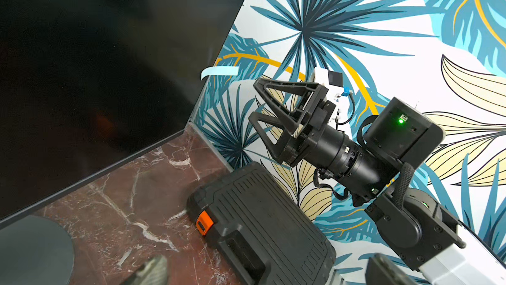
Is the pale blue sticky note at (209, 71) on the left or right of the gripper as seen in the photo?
Left.

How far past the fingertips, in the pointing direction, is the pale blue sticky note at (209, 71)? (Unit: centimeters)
33.0 centimetres.

